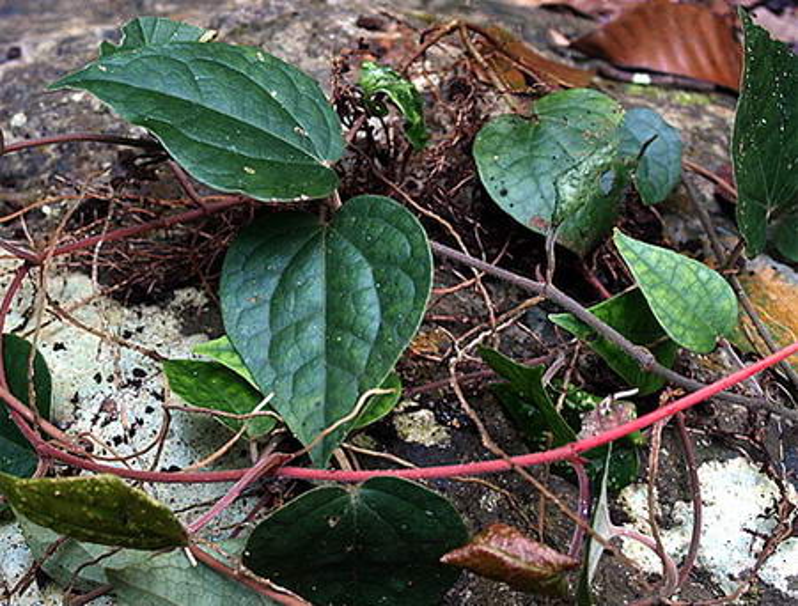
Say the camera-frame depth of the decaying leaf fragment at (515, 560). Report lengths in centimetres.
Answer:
41.6 centimetres
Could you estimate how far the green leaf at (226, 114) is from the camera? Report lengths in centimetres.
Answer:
49.6 centimetres
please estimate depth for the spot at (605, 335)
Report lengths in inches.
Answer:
19.5 inches
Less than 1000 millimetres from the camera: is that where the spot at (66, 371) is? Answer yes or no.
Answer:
Yes
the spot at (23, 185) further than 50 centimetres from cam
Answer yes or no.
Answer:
Yes
